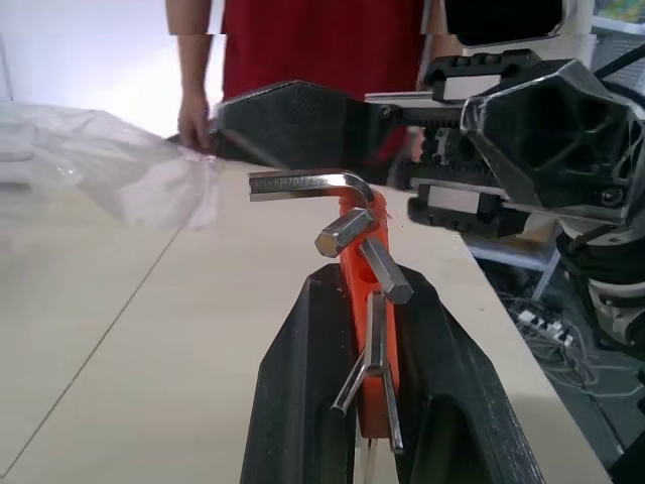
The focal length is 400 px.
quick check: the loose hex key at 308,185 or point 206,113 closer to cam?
Pretty sure it's the loose hex key at 308,185.
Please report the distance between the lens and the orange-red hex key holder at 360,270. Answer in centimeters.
About 7.5 cm from the camera.
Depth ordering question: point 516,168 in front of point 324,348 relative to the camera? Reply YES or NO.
NO.
